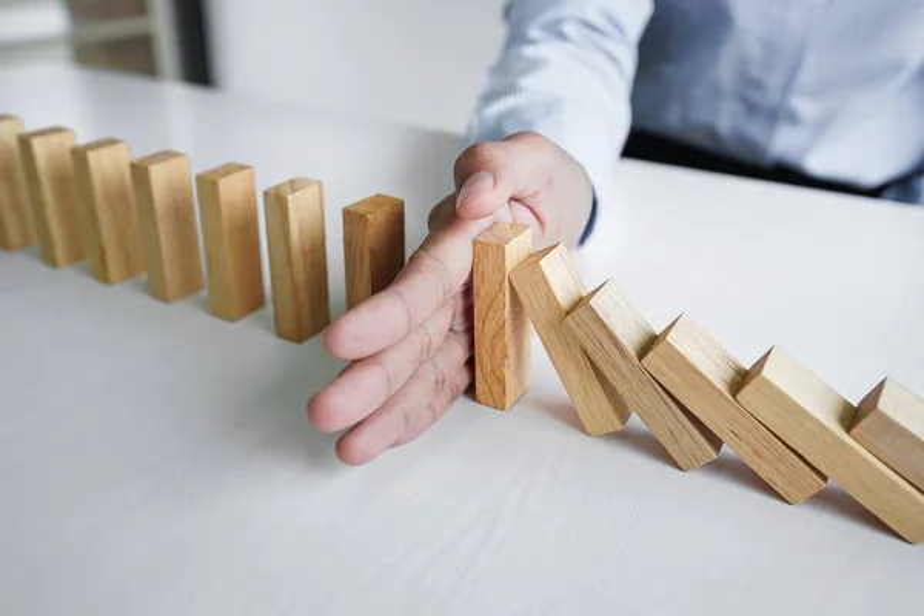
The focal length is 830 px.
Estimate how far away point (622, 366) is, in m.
0.431
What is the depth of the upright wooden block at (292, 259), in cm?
54.8
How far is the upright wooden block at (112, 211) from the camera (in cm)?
63.4
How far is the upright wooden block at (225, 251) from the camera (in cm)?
57.7
